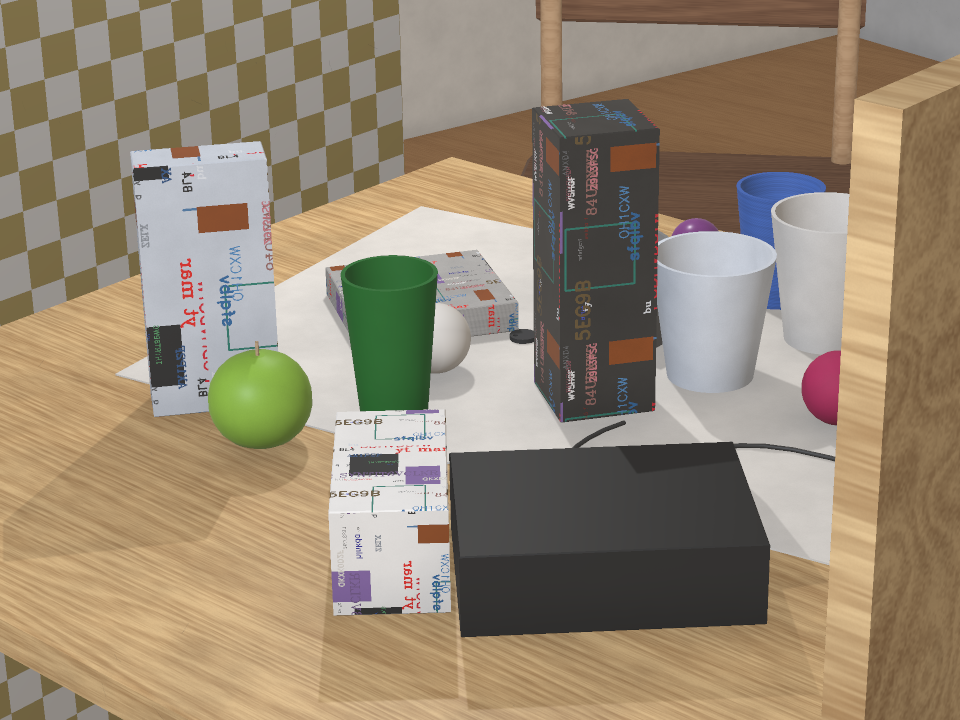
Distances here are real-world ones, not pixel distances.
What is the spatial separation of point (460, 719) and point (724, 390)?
1.506 ft

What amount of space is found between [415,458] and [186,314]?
0.891 ft

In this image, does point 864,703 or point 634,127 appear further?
point 634,127

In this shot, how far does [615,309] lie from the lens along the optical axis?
1.54 m

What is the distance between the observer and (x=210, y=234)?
5.036 ft

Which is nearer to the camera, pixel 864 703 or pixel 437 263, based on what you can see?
pixel 864 703

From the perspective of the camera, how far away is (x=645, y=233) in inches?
59.83

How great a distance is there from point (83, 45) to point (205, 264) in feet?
1.21

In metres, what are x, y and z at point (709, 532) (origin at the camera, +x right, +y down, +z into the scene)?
(0.134, 0.101, 1.299)

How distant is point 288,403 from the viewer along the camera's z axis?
150.4 centimetres

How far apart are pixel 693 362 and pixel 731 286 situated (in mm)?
69

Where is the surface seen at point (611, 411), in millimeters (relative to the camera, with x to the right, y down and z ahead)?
(93, 36, 1568)

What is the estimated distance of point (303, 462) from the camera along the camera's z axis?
4.973 feet

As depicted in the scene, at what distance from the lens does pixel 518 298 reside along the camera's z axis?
1.77 meters

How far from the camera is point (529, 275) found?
5.964ft

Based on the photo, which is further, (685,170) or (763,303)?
(685,170)

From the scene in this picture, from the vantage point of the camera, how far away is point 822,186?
5.659 feet
